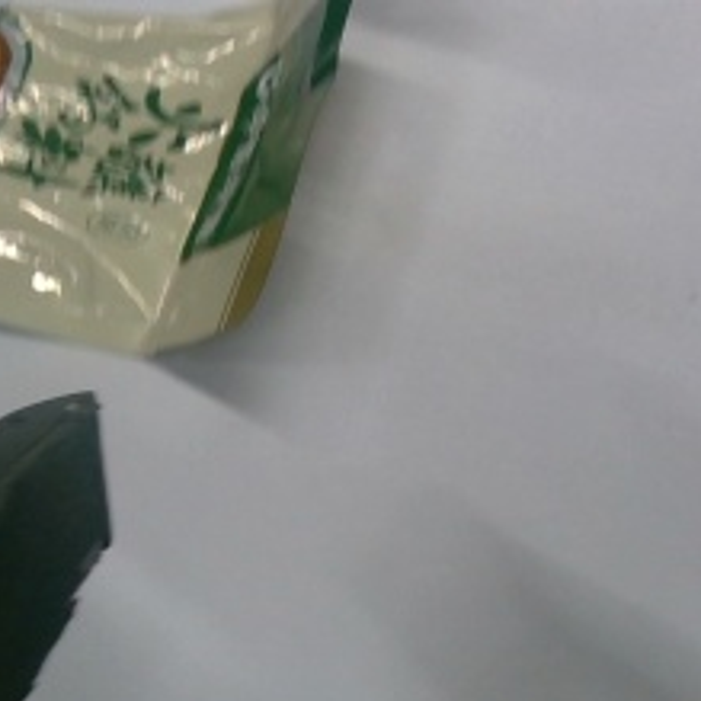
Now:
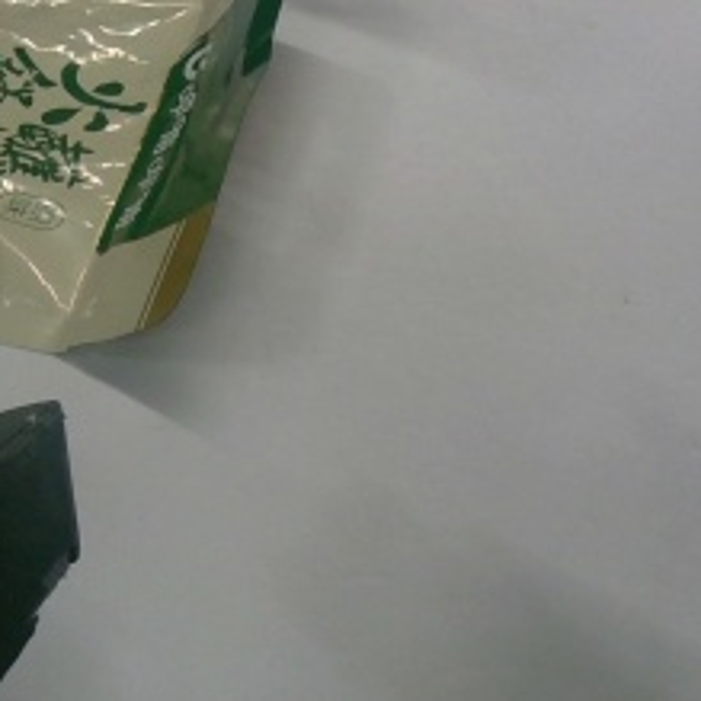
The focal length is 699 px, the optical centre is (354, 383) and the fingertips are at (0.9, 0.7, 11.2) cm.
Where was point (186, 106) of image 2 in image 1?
[259, 123]
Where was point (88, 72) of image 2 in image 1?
[168, 96]
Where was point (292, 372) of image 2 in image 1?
[360, 372]
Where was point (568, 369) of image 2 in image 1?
[622, 368]
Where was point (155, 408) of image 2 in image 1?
[233, 406]
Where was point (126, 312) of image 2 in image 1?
[207, 317]
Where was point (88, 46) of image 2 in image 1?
[168, 71]
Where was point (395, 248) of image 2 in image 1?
[458, 251]
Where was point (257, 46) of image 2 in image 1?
[324, 62]
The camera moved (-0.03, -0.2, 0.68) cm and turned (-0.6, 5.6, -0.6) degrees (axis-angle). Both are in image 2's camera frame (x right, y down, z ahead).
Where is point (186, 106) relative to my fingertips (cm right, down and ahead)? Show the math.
In image 1: (259, 123)
Lens distortion: small
Corrected for the turn = (259, 123) rotated by (0.6, -5.6, 0.6) degrees = (191, 108)
Parallax in x = 191 - 186 = 5 px, too small to triangulate
Depth ≈ 17.8 cm
Right of the camera = (x - centre x) × depth / focal length = (186 - 354) × 17.8 / 699 = -4.3 cm
Down from the camera = (y - centre y) × depth / focal length = (106 - 383) × 17.8 / 699 = -7.1 cm
From the fingertips = (right, down, depth) - fingertips = (-4.3, -7.1, 17.8) - (0.9, 0.7, 11.2) = (-5.2, -7.8, 6.6) cm
Between the fingers? no
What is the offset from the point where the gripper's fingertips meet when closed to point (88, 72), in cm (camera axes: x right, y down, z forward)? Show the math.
In image 1: (168, 96)
Lens distortion: small
Corrected for the turn = (168, 96) rotated by (0.6, -5.6, 0.6) degrees = (95, 76)
Parallax in x = 95 - 88 = 7 px, too small to triangulate
Depth ≈ 19.4 cm
Right of the camera = (x - centre x) × depth / focal length = (88 - 354) × 19.4 / 699 = -7.4 cm
Down from the camera = (y - centre y) × depth / focal length = (72 - 383) × 19.4 / 699 = -8.6 cm
From the fingertips = (right, down, depth) - fingertips = (-7.4, -8.6, 19.4) - (0.9, 0.7, 11.2) = (-8.3, -9.3, 8.2) cm
Between the fingers? no
